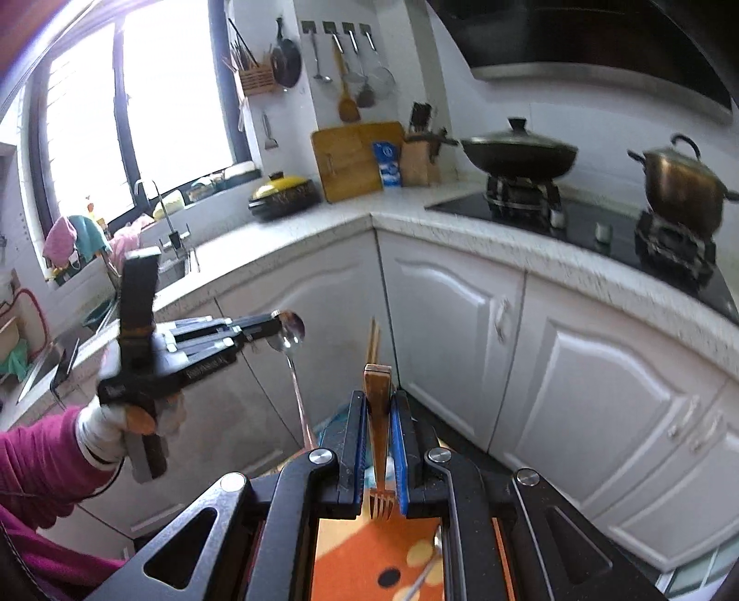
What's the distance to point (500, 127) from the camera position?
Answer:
About 0.777 meters
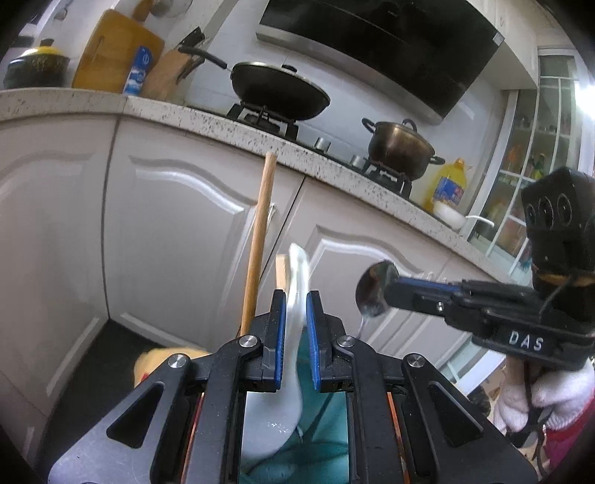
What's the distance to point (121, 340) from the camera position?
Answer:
About 0.574 meters
